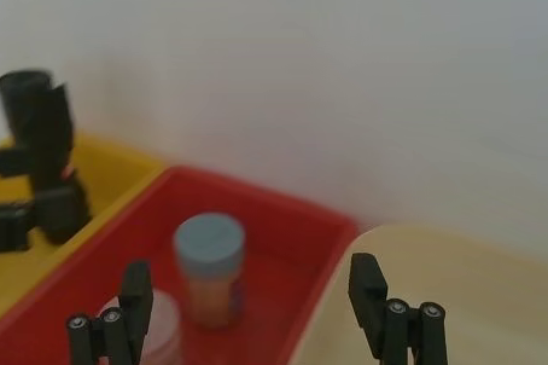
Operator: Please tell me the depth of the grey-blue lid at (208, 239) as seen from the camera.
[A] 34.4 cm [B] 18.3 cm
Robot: A
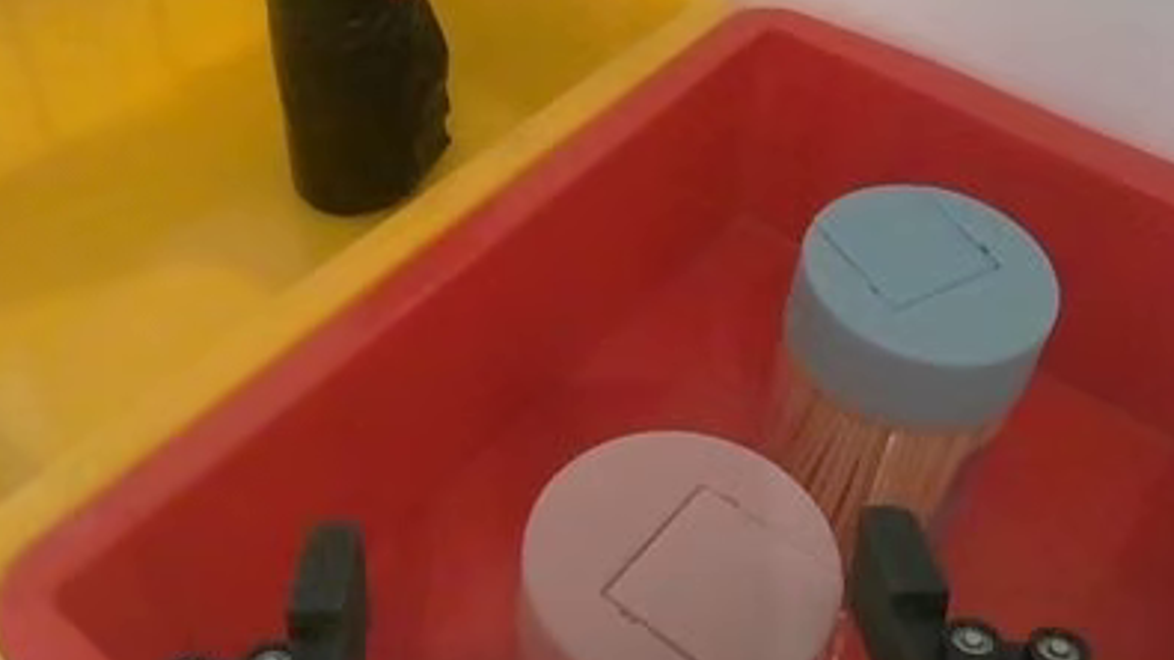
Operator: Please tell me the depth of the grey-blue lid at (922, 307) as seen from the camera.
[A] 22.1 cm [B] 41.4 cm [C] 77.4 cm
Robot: A
